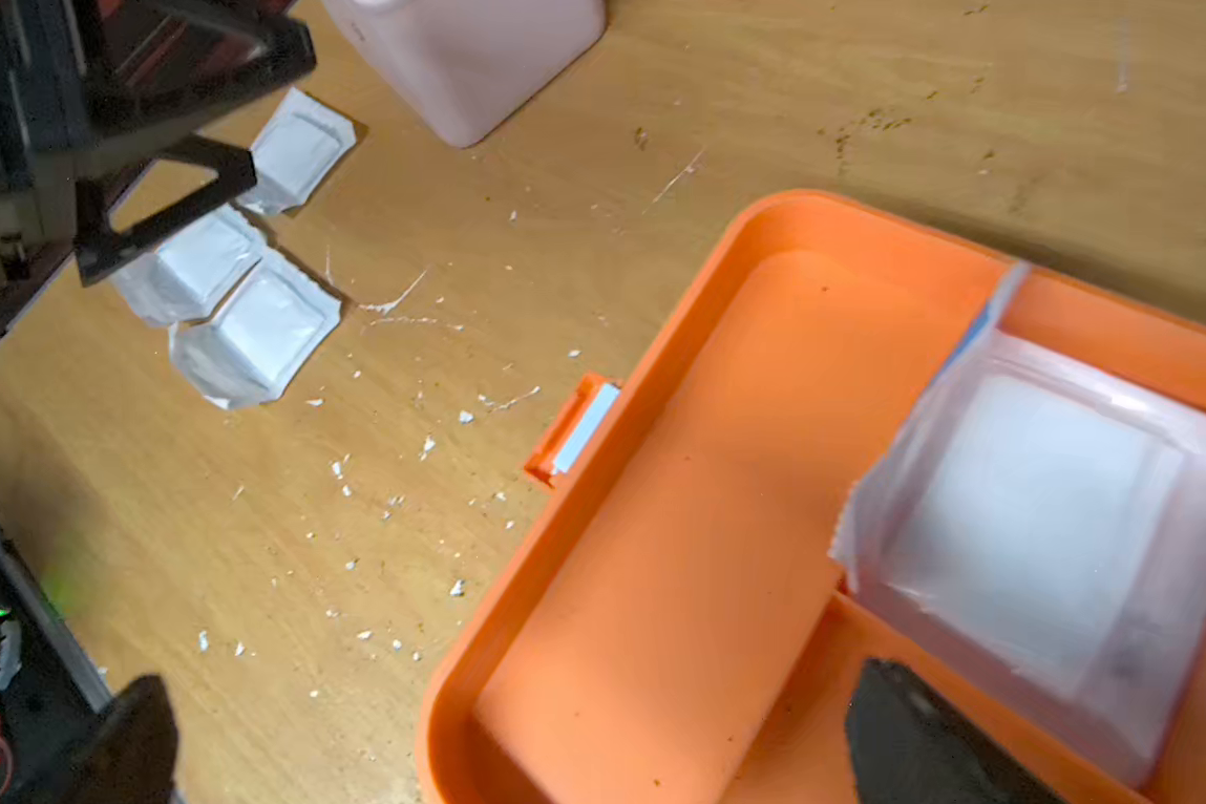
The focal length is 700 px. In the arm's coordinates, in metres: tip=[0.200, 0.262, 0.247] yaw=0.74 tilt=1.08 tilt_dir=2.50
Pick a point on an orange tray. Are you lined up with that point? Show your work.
Orange tray: pixel (633, 741)
Spot straight below the gripper: (664, 763)
Error right in the picture ≈ -0.009 m
Error up in the picture ≈ 0.005 m
Picture right, in the arm's axes = (cos(yaw), sin(yaw)) = (cos(0.74), sin(0.74)) = (0.738, 0.674)
Picture up, in the arm's axes = (-sin(yaw), cos(yaw)) = (-0.674, 0.738)
Move = error right · picture right + error up · picture up = -0.009 · (0.738, 0.674) + 0.005 · (-0.674, 0.738) = (-0.010, -0.002) m
Target = tip + move = (0.200, 0.262) + (-0.010, -0.002) = (0.190, 0.260) m
Length of the move = √((-0.010)² + (-0.002)²) = 0.010 m
Lined up (within 0.02 m)? 0.010 < 0.02, so yes
